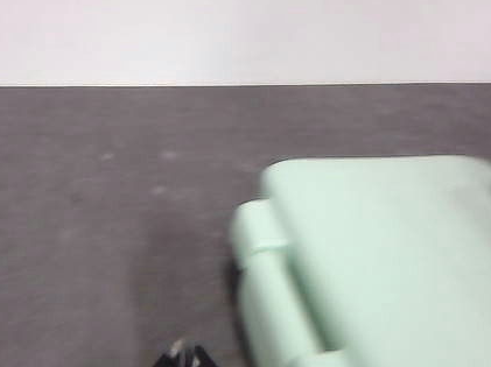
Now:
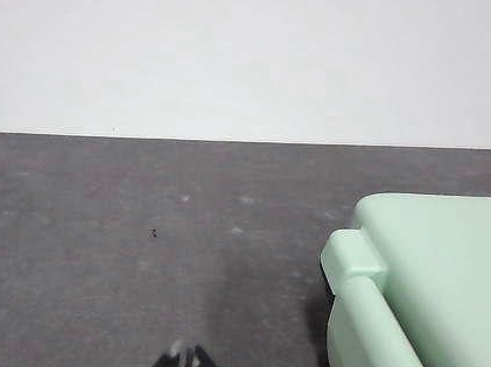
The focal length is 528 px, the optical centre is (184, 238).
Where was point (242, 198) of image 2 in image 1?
[163, 153]
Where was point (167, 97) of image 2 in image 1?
[82, 42]
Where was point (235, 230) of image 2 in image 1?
[157, 189]
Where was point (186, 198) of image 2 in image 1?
[107, 156]
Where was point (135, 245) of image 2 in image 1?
[57, 213]
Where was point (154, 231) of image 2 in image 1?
[76, 196]
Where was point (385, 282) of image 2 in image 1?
[290, 254]
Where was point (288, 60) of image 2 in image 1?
[205, 0]
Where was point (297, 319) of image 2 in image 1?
[217, 281]
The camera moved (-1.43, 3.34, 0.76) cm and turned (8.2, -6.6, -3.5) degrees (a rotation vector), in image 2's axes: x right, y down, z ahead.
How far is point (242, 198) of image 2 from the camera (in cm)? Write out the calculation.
In image 1: (163, 153)
Lens distortion: small
Without the rotation = (163, 153) rotated by (-8.2, 6.6, 3.5) degrees = (227, 230)
Disparity in y = 230 - 198 = 32 px
Pixels from centre = 230 - 238 = -8 px
Depth = (focal length * move down - pixels from centre * move ahead) / disparity = (528 * 3.34 - (-8) * 0.76) / 32 = (1763.52 - (-6.08)) / 32 = 1769.6 / 32 = 55.3 cm
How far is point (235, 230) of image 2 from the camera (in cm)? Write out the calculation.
In image 1: (157, 189)
Lens distortion: small
Without the rotation = (157, 189) rotated by (-8.2, 6.6, 3.5) degrees = (219, 265)
Disparity in y = 265 - 230 = 35 px
Pixels from centre = 265 - 238 = 27 px
Depth = (focal length * move down - pixels from centre * move ahead) / disparity = (528 * 3.34 - 27 * 0.76) / 35 = (1763.52 - 20.52) / 35 = 1743 / 35 = 49.8 cm
